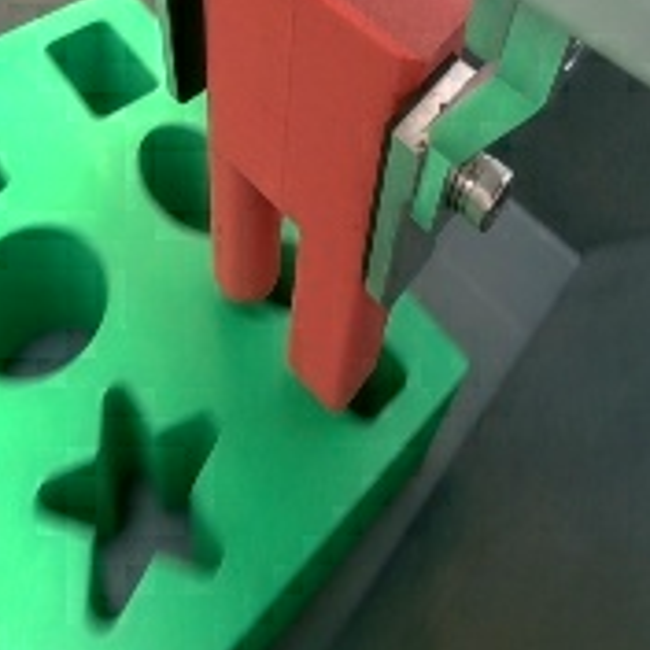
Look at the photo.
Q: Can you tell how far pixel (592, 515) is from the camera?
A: 188 mm.
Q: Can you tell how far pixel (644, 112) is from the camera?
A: 277 mm.
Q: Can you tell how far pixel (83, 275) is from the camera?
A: 220 mm.
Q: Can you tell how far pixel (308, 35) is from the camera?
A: 115 mm.
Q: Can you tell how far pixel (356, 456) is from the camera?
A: 188 mm.
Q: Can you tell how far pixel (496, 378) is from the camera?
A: 273 mm.
